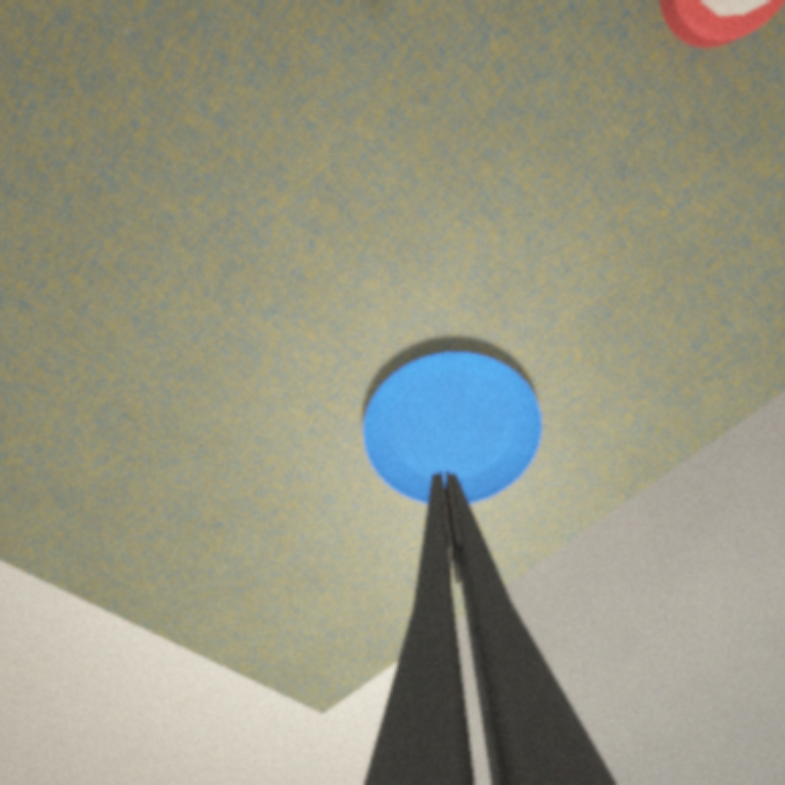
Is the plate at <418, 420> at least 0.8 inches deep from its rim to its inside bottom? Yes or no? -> No
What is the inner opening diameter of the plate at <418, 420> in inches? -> 7.0
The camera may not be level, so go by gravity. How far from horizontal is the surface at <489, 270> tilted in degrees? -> 0
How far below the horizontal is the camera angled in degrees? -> 64
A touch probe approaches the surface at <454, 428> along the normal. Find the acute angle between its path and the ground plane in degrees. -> 90
